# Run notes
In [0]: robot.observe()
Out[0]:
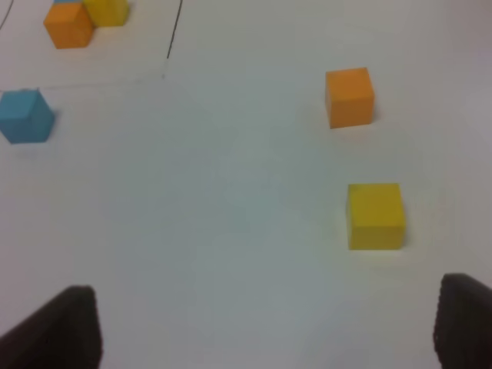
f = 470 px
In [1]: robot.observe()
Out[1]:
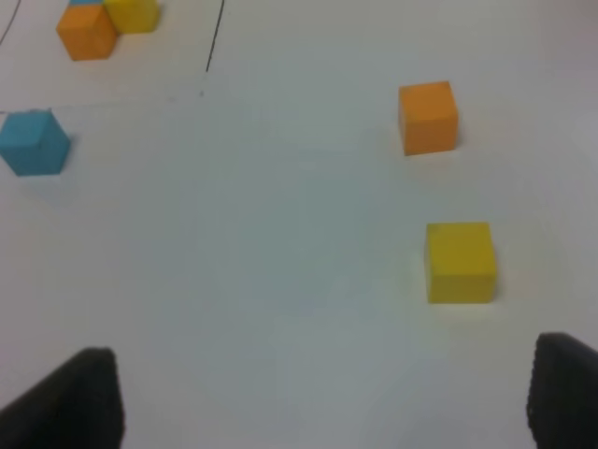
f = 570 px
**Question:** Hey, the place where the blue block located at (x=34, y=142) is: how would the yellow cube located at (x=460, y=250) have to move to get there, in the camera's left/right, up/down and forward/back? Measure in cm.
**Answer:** left by 29.7, then up by 7.7, then forward by 8.6

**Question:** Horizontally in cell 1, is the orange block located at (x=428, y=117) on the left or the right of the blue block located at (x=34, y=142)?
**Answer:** right

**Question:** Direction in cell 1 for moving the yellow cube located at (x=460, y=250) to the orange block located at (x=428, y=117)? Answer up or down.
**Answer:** up

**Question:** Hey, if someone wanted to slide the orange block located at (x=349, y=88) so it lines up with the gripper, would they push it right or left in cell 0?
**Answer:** left

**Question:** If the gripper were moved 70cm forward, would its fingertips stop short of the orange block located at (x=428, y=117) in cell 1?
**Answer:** no

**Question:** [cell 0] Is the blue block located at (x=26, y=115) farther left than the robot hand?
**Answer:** yes

